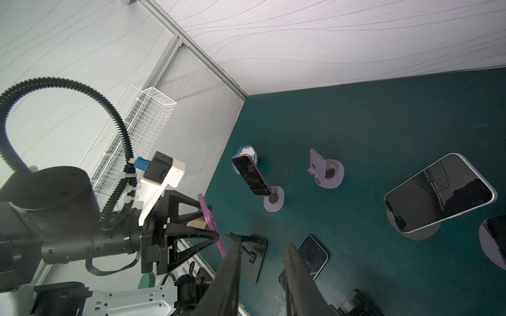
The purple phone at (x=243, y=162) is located 407 mm from the end effector's fingertips.
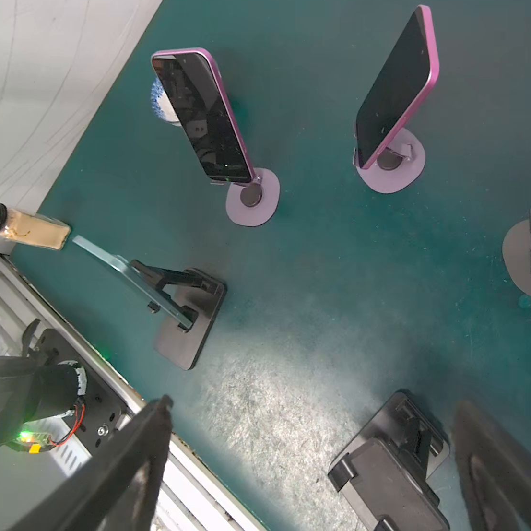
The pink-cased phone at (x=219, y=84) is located 306 mm from the end effector's fingertips.
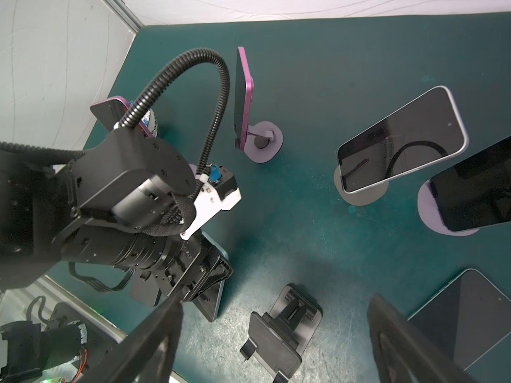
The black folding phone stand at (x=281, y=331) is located 181 mm from the end effector's fingertips.
